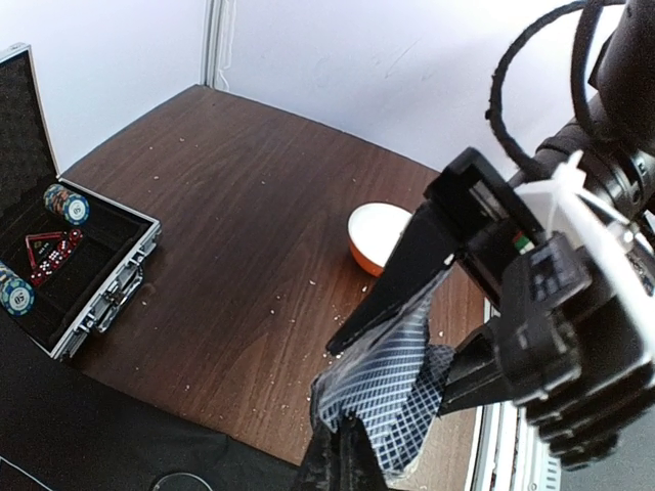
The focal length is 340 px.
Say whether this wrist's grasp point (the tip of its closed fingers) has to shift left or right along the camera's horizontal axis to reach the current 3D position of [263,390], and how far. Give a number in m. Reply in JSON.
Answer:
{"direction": "left", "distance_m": 0.076}

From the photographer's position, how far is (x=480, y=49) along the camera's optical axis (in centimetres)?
52.5

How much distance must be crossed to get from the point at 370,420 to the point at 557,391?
0.070m

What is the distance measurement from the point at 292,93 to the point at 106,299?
60.4 centimetres

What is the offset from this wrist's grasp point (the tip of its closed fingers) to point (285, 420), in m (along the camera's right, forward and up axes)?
(-0.053, 0.219, -0.111)

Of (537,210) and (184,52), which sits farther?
(184,52)

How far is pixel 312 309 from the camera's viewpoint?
405 mm

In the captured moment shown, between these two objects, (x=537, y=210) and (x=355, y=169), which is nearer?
(x=537, y=210)

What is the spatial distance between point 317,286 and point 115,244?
10.34 inches

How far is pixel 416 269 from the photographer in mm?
127

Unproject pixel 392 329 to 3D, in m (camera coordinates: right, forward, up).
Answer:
(0.020, 0.123, -0.027)

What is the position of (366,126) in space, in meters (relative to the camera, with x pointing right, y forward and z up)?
(0.065, 0.720, 0.285)

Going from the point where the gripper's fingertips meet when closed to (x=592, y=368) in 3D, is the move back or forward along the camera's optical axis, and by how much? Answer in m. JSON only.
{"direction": "back", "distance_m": 0.052}

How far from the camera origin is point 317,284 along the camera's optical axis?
1.409 feet

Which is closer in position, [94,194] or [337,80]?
[94,194]

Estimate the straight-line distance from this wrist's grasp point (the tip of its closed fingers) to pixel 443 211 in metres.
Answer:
0.089

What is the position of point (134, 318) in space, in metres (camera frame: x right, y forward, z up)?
(-0.225, 0.333, -0.070)

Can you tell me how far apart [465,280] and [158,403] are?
44.1cm

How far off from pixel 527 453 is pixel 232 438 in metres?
0.349

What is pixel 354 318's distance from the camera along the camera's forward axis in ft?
0.473

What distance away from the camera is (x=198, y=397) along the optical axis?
304mm

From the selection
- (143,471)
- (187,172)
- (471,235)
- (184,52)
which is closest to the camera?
(471,235)

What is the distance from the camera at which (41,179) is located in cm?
35.6

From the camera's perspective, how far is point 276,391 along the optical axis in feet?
1.085

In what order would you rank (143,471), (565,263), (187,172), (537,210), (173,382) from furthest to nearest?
(187,172), (173,382), (143,471), (537,210), (565,263)

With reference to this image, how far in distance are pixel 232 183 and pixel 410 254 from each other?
0.439m

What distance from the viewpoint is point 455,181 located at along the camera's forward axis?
12.5 cm
